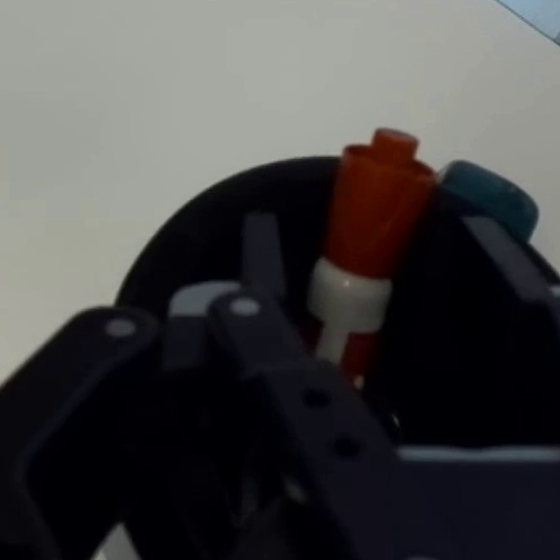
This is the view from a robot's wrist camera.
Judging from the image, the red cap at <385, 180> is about 3 centimetres long.
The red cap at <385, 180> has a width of 2 centimetres.
